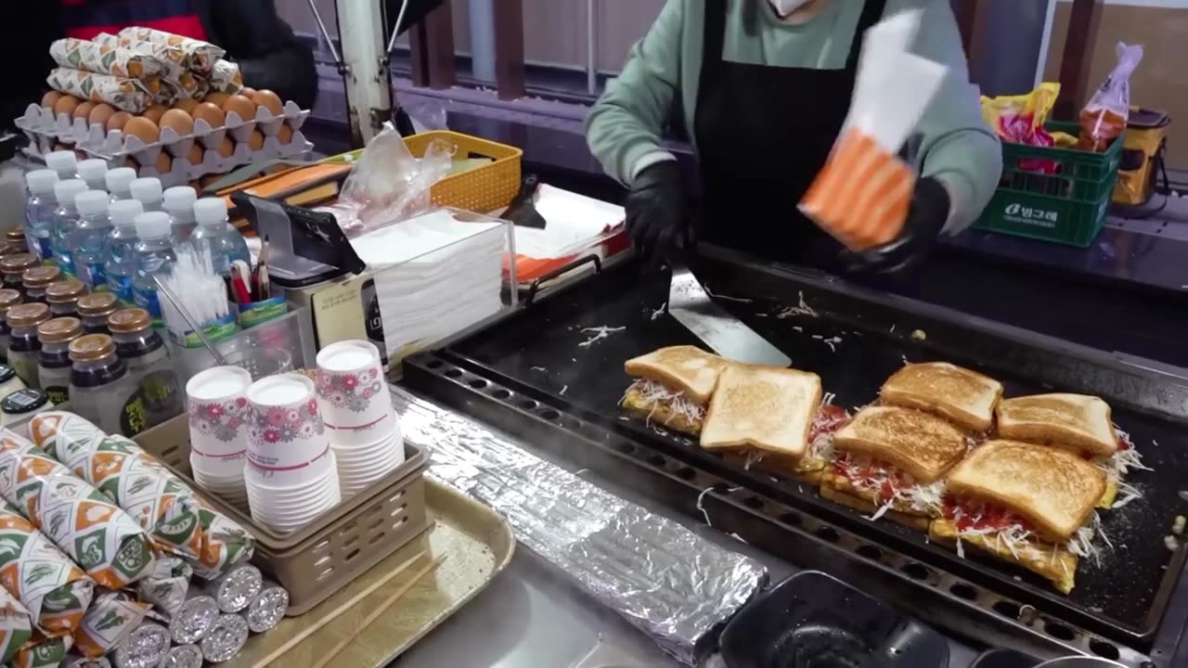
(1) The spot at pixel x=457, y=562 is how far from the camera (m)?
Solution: 1.055 meters
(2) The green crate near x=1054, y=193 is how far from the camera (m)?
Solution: 1.976 meters
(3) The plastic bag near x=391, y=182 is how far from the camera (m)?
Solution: 1.516 meters
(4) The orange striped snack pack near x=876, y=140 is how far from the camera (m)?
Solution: 1.314 meters
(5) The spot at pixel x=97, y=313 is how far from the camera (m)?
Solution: 1.132 meters
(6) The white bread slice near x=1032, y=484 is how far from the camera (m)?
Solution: 1.091 meters
